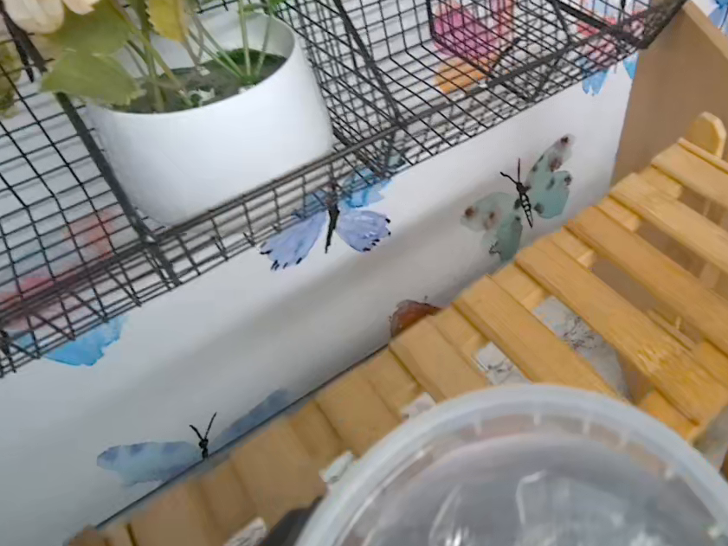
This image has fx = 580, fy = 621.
Farther one, point 242,260 or point 3,182? Answer: point 242,260
Which is closer to where the photo was taken from, point 720,145 or point 442,197? Answer: point 720,145
What's the depth of point 244,326 in this frame? (in centimeters) Answer: 52.2
Length of the straight line joining point 3,182 and point 399,278? (in centimeters) Answer: 30.0
how far away is point 423,238 from the camera in this shot
(in centimeters) Answer: 56.2
